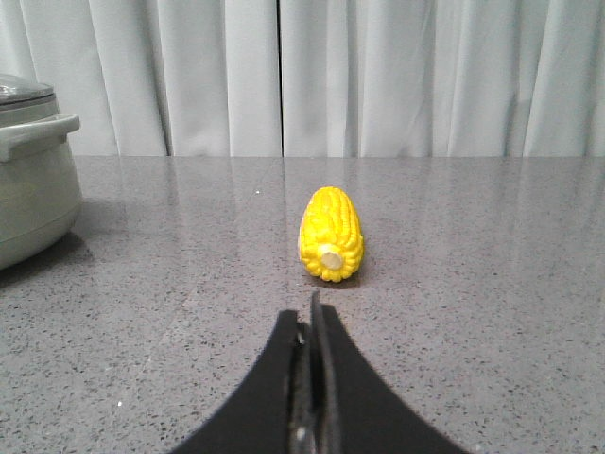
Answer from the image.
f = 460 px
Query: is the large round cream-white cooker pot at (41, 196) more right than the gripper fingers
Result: No
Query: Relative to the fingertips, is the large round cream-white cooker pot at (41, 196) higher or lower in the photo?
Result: Higher
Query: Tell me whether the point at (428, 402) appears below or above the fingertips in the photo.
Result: Below
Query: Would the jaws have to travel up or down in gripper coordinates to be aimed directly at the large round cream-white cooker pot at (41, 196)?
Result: Down
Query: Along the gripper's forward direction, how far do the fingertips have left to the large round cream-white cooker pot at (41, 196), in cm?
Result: 27.0 cm
